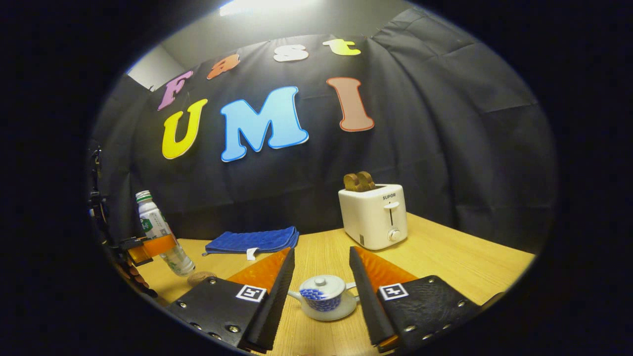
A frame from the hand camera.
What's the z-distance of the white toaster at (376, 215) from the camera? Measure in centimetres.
32.4 centimetres
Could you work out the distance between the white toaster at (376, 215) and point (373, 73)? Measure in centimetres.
80.1 centimetres
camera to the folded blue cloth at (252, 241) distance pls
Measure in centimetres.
49.6 centimetres
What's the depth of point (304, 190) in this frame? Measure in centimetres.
57.8 centimetres
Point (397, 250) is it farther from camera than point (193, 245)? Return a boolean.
false
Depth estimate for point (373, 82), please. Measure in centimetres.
60.6 centimetres
